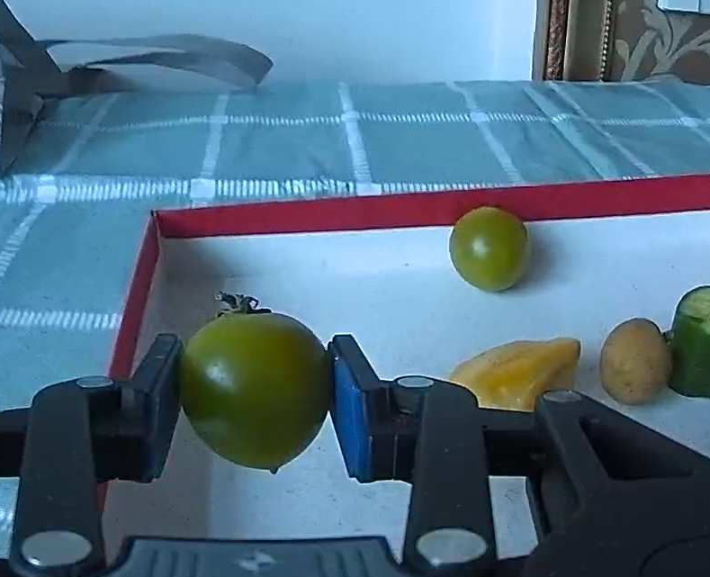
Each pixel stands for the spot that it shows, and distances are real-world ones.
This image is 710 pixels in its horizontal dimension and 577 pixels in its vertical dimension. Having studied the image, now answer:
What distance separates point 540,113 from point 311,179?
19.9 cm

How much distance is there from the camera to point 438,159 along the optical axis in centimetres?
39.9

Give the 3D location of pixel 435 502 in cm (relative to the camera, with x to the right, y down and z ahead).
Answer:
(1.0, 2.5, 7.4)

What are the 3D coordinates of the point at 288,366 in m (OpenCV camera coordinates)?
(-0.013, 0.015, 0.132)

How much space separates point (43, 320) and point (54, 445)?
0.205m

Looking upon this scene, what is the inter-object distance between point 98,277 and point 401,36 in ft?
1.463

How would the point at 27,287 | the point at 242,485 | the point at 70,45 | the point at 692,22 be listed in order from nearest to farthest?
the point at 242,485, the point at 27,287, the point at 70,45, the point at 692,22

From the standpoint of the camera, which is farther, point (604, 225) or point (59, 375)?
point (604, 225)

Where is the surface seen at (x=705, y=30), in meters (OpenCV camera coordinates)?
(0.367, -0.242, 0.582)

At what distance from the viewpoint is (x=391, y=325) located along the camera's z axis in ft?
0.876

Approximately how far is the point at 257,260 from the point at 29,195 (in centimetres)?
15.3

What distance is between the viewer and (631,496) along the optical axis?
0.072 meters

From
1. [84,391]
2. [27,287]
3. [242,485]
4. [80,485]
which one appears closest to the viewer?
[80,485]

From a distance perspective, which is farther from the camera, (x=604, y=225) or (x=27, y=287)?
(x=604, y=225)

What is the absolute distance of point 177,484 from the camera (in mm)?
199

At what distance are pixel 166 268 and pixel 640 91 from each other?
43.0cm

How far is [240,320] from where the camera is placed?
0.139m

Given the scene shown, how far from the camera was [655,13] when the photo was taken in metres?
0.567

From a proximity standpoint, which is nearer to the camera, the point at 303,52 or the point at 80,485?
the point at 80,485

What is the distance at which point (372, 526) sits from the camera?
0.194 m

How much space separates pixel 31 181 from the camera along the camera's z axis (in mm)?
346

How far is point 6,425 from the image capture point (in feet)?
0.291

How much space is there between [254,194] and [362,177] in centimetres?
6.3
